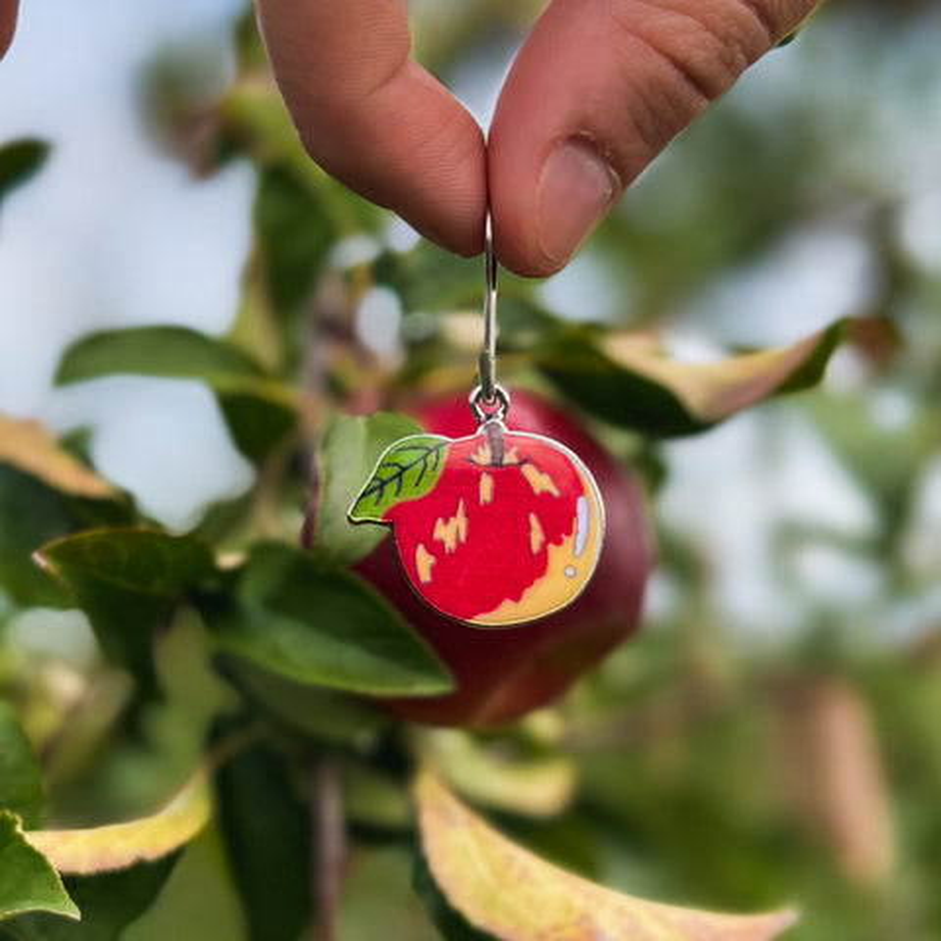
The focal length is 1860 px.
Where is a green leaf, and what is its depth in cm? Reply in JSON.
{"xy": [671, 383], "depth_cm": 41.1}
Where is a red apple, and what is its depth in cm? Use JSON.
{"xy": [542, 642], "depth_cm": 41.5}
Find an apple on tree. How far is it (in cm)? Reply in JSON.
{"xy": [534, 551], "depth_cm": 35.4}
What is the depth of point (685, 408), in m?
0.411
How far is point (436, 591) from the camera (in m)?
0.352
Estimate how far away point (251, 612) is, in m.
0.398
